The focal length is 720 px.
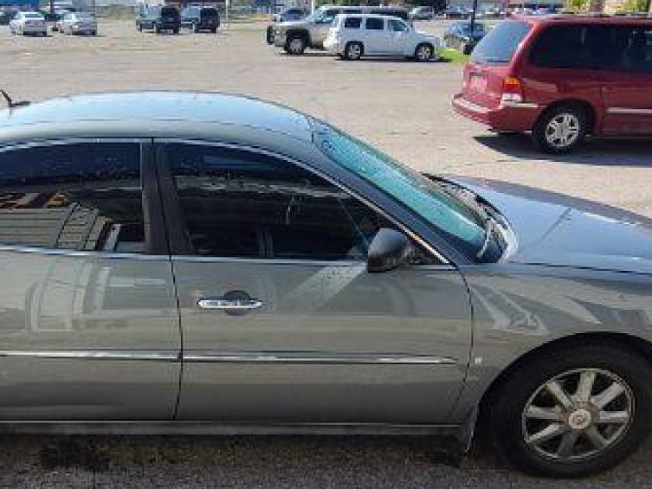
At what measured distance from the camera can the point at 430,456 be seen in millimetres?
3314

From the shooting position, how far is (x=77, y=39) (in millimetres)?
44719

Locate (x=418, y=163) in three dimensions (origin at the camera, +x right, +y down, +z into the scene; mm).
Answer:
(1165, -1041, 9820)

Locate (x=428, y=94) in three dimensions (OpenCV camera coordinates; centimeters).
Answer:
(229, -345, 1773)

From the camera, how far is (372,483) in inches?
121

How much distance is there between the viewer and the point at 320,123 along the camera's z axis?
3761mm

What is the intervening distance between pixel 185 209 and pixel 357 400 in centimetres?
105

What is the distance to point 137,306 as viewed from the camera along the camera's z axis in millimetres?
2678

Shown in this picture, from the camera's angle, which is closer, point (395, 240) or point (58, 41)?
point (395, 240)

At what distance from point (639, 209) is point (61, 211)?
668 centimetres

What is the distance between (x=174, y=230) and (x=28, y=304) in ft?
2.08

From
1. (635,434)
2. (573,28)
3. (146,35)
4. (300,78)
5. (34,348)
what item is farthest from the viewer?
(146,35)

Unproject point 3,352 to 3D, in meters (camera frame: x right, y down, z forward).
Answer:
(-1.27, 0.42, 2.64)

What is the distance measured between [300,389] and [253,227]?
2.25ft

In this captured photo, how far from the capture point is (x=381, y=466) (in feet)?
10.5

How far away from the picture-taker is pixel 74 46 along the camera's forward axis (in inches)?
1418

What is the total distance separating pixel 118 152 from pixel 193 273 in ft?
1.91

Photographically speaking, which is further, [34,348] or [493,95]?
[493,95]

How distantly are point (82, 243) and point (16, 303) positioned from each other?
34 centimetres

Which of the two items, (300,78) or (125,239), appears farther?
(300,78)

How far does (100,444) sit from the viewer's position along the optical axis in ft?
10.4

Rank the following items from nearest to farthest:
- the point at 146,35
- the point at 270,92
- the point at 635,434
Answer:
1. the point at 635,434
2. the point at 270,92
3. the point at 146,35

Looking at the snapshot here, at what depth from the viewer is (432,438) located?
349 cm
